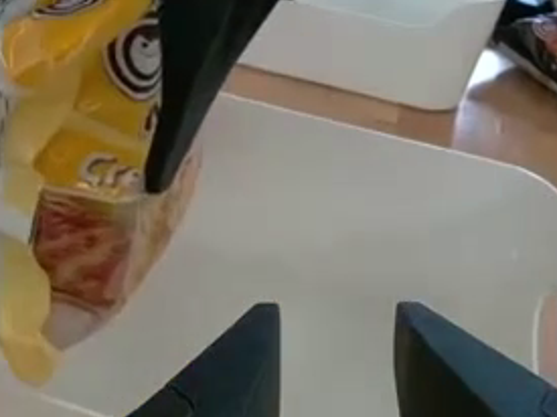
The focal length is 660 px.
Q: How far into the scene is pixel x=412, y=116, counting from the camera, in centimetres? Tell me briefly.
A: From where the picture was taken, pixel x=412, y=116 is about 43.1 centimetres away.
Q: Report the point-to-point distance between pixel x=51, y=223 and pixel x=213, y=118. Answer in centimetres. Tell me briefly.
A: Straight-line distance, pixel x=51, y=223 to pixel x=213, y=118: 12.2 centimetres.
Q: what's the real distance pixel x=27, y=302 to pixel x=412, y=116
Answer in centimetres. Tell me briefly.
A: The direct distance between pixel x=27, y=302 and pixel x=412, y=116 works out to 31.2 centimetres.
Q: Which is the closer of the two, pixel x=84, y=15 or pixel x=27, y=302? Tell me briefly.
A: Of pixel x=84, y=15 and pixel x=27, y=302, the shallower in depth is pixel x=84, y=15.
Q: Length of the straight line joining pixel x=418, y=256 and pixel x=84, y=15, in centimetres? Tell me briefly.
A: Going straight from pixel x=418, y=256 to pixel x=84, y=15 covers 18.6 centimetres.
